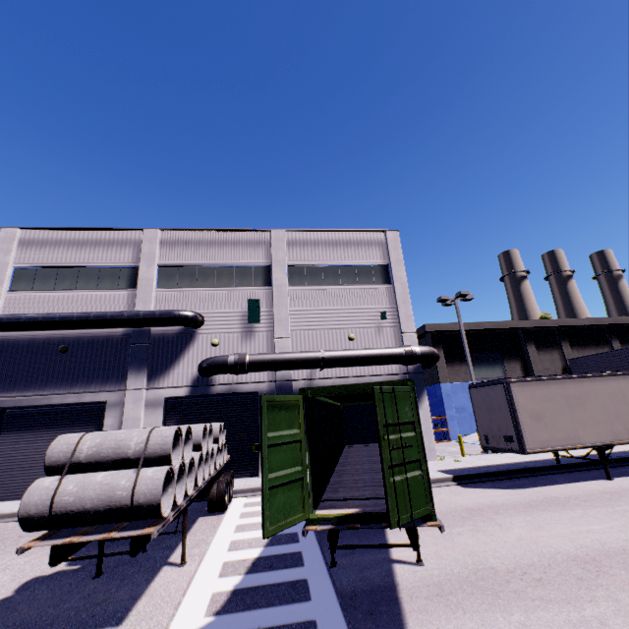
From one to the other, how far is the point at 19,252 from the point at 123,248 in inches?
227

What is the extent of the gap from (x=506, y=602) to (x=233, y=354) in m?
14.4

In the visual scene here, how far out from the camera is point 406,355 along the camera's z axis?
709 inches

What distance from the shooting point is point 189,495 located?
780 cm

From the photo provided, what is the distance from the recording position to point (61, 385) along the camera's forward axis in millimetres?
16812

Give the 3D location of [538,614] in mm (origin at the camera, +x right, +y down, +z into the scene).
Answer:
(3455, 4639, 4859)

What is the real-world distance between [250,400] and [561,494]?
14.2m

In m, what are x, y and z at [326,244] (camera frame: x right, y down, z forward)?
(0.84, -4.80, 21.48)

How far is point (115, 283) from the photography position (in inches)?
748

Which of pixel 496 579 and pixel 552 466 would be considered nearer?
pixel 496 579

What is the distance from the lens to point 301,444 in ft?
17.3

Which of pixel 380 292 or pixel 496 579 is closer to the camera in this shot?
pixel 496 579

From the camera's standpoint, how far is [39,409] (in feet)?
54.6

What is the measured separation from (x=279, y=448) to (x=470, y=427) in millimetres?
29716

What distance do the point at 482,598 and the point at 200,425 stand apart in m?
7.57

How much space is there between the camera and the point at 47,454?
19.9 ft

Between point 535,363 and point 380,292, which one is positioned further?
point 535,363

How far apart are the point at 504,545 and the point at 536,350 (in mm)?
30899

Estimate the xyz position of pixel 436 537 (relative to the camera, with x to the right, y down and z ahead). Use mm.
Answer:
(3119, 5674, 8016)

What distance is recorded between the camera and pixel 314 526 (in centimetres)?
496

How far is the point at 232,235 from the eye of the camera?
820 inches

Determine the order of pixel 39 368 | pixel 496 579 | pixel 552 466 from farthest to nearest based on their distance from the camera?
1. pixel 39 368
2. pixel 552 466
3. pixel 496 579

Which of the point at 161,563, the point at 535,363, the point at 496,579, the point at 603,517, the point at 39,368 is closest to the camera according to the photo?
the point at 496,579
